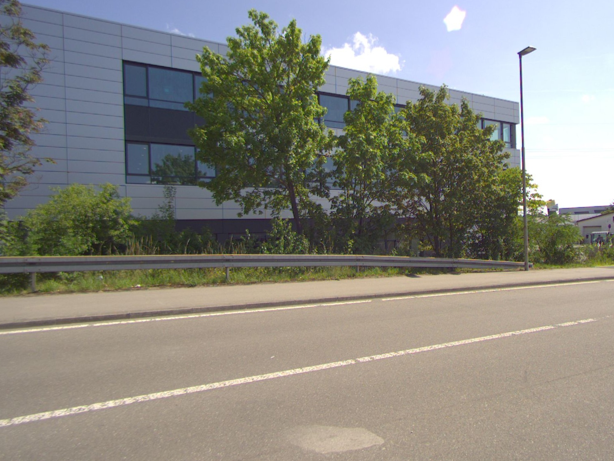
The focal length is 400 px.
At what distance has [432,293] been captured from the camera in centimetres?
943

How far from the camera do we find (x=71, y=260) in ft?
29.8

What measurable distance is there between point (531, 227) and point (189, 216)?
61.9ft

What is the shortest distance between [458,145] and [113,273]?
11933mm

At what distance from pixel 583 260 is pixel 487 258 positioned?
8.10m

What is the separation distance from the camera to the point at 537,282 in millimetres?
11457

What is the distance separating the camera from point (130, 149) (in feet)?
77.6

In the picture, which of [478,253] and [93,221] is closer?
[93,221]

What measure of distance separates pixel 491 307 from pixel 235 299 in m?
5.08

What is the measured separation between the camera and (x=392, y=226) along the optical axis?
1730cm

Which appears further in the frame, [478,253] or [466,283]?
[478,253]

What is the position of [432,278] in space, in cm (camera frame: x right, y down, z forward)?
(369, 135, 1149)

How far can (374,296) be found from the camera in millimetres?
9168

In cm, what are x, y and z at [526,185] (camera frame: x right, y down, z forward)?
(971, -193, 1701)

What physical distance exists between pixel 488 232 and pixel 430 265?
4.15 m

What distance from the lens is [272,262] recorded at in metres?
11.0

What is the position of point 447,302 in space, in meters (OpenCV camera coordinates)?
(3.01, 1.47, 8.32)

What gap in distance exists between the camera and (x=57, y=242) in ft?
32.6

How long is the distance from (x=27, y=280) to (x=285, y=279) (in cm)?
572

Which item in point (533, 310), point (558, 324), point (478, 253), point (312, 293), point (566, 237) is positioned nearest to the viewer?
point (558, 324)

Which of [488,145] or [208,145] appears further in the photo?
[488,145]

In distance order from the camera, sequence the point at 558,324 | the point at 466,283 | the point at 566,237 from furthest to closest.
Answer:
the point at 566,237 > the point at 466,283 > the point at 558,324

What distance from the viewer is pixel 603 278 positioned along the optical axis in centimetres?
1259
